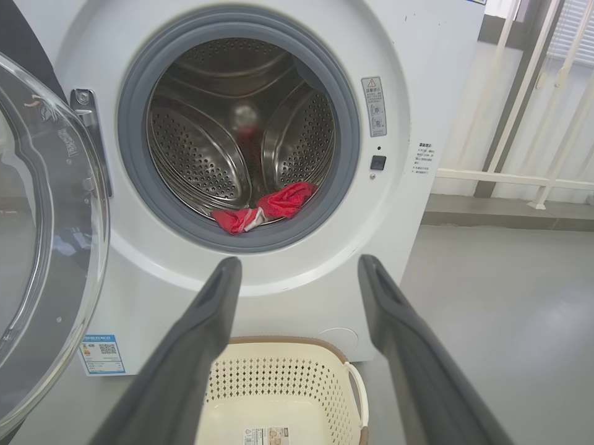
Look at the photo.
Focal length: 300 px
pixel (436, 228) vs pixel (461, 262) nearer camera - pixel (461, 262)
pixel (232, 84) distance from pixel (517, 28) - 1167 millimetres
pixel (517, 28)/pixel (232, 84) closer to camera - pixel (232, 84)
pixel (549, 296) vs pixel (64, 16) depth delta - 636 millimetres
range to pixel (291, 406) - 566 millimetres
